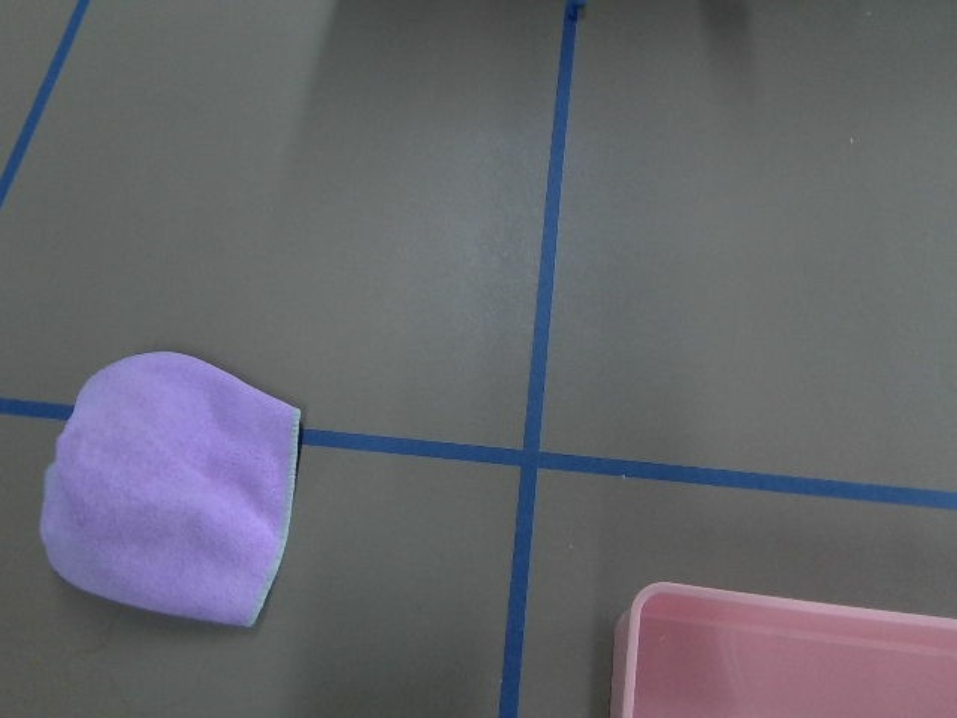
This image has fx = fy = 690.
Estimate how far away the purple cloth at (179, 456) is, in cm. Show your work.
Physical size ≈ 14.4 cm
Edge pixels: (139, 607), (205, 364)
Size in pixels = √((205 − 139)² + (607 − 364)²) = 252 px
Distance from the camera = focal length × physical size / size in pixels = 690 × 14.4 / 252 = 39.4 cm
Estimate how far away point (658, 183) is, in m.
0.491
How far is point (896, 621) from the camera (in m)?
0.290
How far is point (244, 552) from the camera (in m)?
0.396
